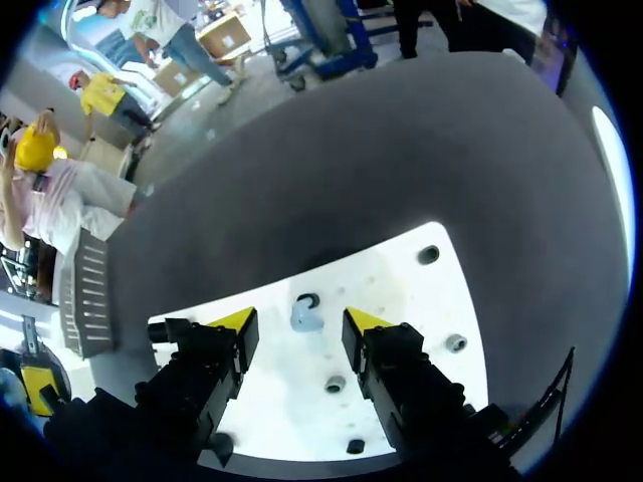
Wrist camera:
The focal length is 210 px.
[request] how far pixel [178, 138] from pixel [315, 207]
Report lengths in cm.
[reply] Around 206.6 centimeters
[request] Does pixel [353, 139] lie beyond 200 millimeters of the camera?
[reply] No
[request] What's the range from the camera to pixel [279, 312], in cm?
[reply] Around 13.8 centimeters
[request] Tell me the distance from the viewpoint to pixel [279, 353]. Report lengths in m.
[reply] Around 0.130 meters
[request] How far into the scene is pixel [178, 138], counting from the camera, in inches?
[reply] Around 61.6 inches
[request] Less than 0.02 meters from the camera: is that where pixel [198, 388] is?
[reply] No
